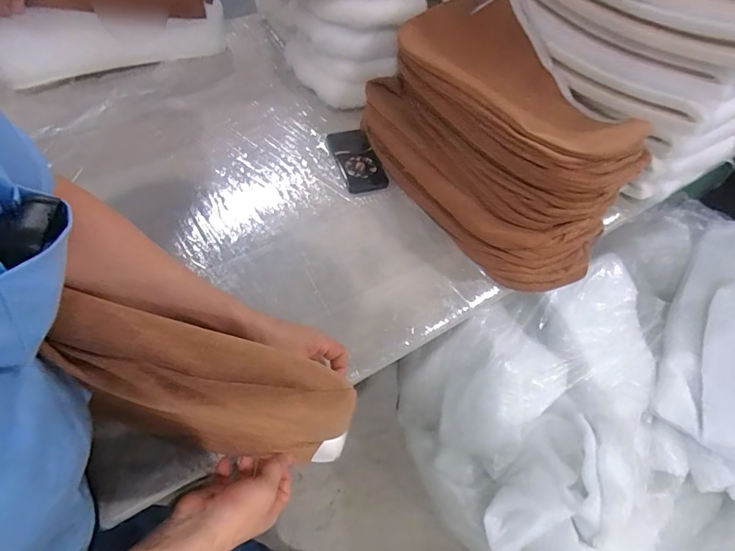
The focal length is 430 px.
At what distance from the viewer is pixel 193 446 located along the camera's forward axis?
0.526m

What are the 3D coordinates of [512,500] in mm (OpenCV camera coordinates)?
(278, 431, 820)

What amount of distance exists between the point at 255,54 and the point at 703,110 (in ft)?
2.985

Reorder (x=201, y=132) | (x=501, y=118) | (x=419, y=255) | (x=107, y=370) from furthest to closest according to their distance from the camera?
(x=201, y=132)
(x=419, y=255)
(x=501, y=118)
(x=107, y=370)

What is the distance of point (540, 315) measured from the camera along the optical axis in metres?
0.957

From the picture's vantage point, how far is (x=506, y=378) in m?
0.912

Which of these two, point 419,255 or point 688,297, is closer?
point 419,255

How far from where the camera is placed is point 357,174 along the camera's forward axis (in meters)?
0.820

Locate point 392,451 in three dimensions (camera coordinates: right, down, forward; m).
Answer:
(0.075, 0.517, 1.261)

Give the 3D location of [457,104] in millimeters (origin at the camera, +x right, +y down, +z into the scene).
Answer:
(144, -272, 685)

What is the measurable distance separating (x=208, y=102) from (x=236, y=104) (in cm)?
5.8

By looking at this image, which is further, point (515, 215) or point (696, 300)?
point (696, 300)

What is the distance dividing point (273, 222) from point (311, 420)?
414 millimetres

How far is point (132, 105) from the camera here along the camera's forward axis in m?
0.873

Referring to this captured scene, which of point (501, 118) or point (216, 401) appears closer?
point (216, 401)

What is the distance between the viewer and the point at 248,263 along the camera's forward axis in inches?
26.86

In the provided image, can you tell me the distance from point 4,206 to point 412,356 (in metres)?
0.893

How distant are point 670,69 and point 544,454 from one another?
73.8 cm

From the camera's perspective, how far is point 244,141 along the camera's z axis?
2.797 ft

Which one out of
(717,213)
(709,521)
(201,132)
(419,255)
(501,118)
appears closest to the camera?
(501,118)

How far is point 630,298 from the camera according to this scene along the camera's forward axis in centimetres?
96.7

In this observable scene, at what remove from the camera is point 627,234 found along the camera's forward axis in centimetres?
102.5

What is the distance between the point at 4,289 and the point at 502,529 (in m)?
0.886
